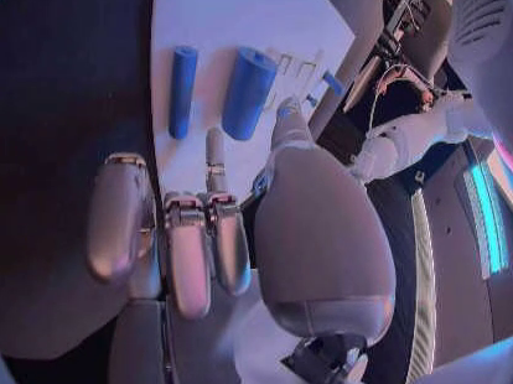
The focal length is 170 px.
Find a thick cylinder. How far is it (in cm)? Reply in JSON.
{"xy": [249, 93], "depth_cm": 12.3}
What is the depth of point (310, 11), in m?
0.140
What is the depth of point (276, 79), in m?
0.162
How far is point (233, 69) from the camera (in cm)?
12.7
